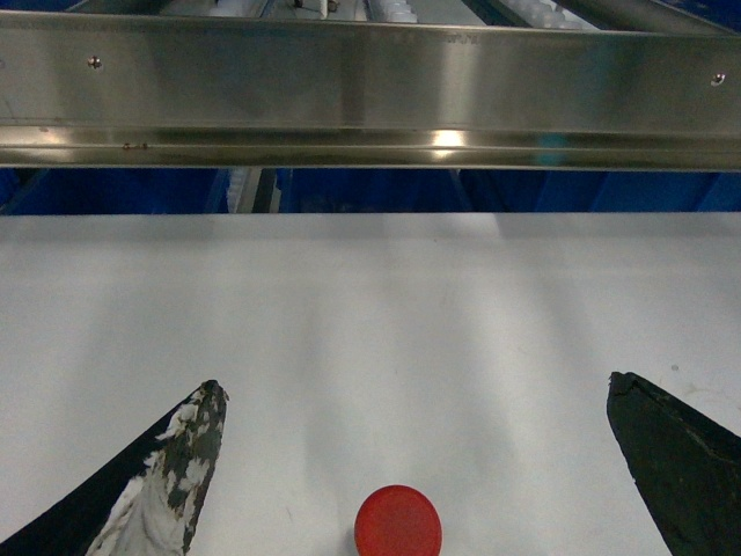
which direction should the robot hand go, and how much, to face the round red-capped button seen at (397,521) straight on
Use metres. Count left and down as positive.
0.001, 0.118
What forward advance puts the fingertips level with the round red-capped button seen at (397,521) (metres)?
0.045
